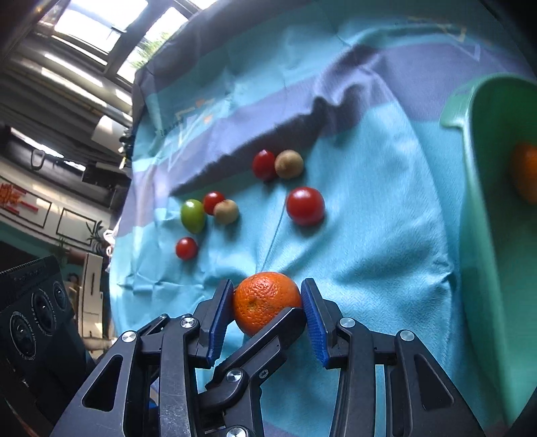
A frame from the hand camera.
Query: If y coordinates were measured upward from the bottom edge of the photo, which of the green fruit at (193, 214) or the smaller orange at (263, 293) would have the smaller y?
Result: the smaller orange
Query: If the wrist camera were rolled a half turn about its viewing axis before the shot, which side of the tomato at (304, 204) would the green fruit at (193, 214) appear on, left or right?
Result: right
Query: Sweeping across the picture rightward, which of the tomato at (304, 204) or the green fruit at (193, 214) gets touched first?
Result: the green fruit
Query: With only the camera's flash lighting them and equally reflective surfaces, which should I tell someone will look brighter, the smaller orange at (263, 293) or the green fruit at (193, 214)?
Result: the smaller orange
Query: If a horizontal line sweeps up the photo from its bottom edge, which would it touch first, the green fruit at (193, 214) or the smaller orange at (263, 293)?
Result: the smaller orange
